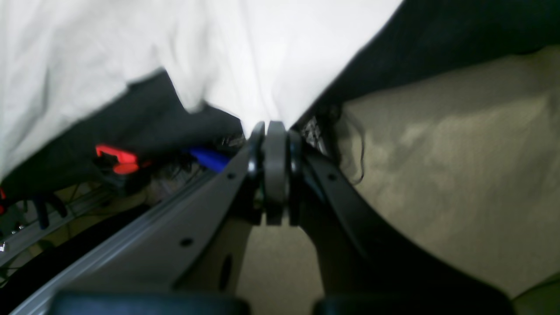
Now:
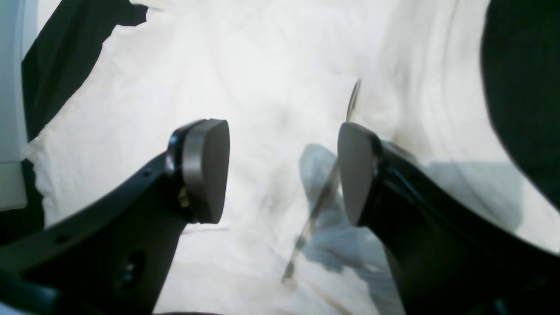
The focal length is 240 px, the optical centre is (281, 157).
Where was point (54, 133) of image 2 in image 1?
out of view
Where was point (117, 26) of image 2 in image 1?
out of view
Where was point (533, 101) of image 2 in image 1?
out of view
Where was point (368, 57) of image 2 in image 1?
out of view
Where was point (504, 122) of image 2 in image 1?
out of view
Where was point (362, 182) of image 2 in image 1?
on the gripper
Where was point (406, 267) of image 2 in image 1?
on the gripper
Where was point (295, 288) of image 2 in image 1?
out of view
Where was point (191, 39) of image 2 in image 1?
out of view
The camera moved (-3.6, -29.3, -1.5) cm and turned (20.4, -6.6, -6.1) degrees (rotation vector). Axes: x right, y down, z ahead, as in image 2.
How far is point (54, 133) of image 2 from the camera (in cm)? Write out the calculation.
Same point in image 1: out of view, so can't triangulate
Estimated depth ≈ 42.7 cm
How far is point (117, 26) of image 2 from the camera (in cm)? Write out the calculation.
Same point in image 1: out of view, so can't triangulate
Estimated depth ≈ 32.0 cm
